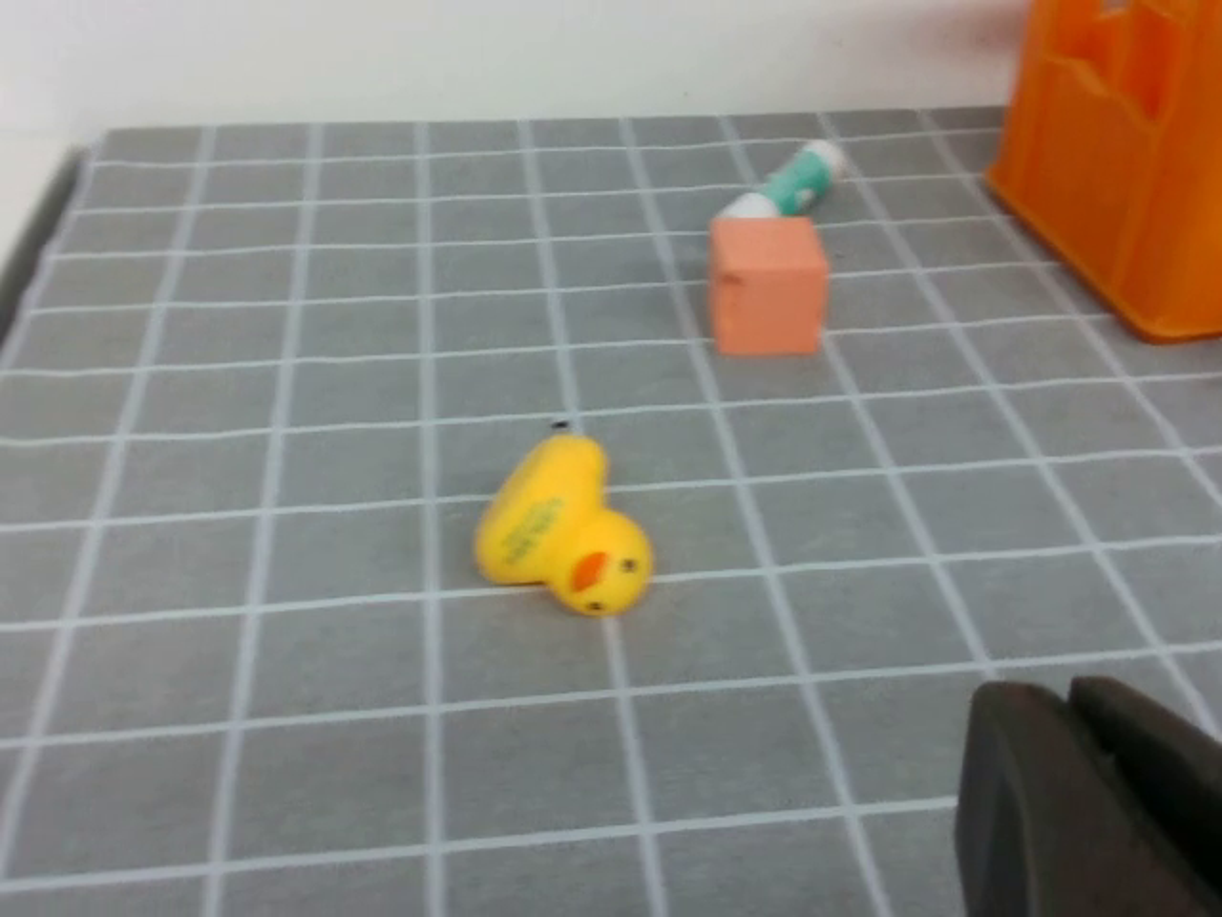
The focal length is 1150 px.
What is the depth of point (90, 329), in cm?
44.5
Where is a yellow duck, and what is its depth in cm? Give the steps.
Position in the image: (548, 530)
Opposite edges: (499, 495), (652, 550)
Span in the image = sqrt((652 - 499)**2 + (550 - 495)**2) = 163 px
Physical span ~ 4.6 cm
Depth = focal length * physical span / span in the image = 1150 * 4.6 / 163 = 32.5 cm
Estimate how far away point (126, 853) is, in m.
0.275
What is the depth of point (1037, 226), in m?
0.498
